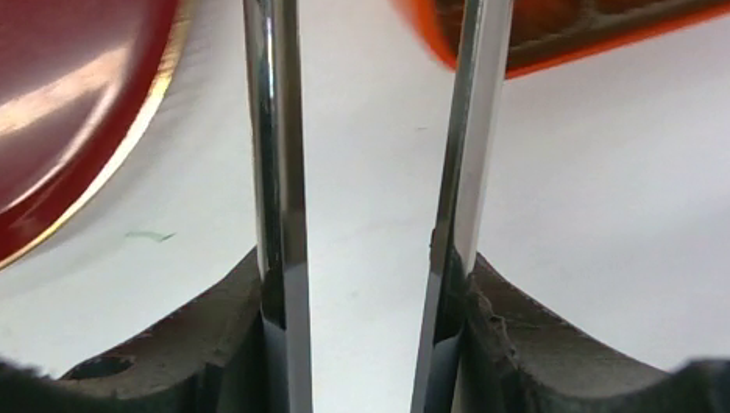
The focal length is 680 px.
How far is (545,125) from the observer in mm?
255

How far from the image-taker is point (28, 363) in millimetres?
277

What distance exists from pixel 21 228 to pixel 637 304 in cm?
25.0

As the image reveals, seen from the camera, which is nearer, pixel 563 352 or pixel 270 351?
pixel 563 352

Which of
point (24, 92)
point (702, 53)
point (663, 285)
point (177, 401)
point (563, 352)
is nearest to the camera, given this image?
point (177, 401)

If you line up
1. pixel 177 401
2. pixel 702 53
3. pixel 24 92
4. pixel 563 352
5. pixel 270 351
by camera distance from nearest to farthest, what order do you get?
pixel 177 401, pixel 563 352, pixel 270 351, pixel 24 92, pixel 702 53

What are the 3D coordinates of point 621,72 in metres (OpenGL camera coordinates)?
(0.096, 0.050, -0.248)

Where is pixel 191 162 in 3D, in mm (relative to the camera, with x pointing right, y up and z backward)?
(-63, 16, -246)

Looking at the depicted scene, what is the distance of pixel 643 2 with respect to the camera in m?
0.19

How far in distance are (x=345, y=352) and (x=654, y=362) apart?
145 millimetres

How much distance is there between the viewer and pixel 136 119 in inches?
8.41

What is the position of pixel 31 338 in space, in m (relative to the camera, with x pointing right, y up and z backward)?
(-0.132, -0.052, -0.272)

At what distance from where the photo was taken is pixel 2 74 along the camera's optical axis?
220 mm

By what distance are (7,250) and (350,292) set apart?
127 millimetres

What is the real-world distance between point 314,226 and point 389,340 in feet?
0.21

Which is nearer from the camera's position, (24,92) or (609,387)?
(609,387)

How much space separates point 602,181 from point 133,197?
0.597ft

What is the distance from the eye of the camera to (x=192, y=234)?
0.26 metres

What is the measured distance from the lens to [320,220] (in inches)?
10.33

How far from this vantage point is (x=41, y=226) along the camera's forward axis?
0.737ft

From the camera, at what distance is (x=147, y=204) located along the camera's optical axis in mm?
251

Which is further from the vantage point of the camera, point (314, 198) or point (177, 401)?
point (314, 198)

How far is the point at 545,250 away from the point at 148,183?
0.523 ft
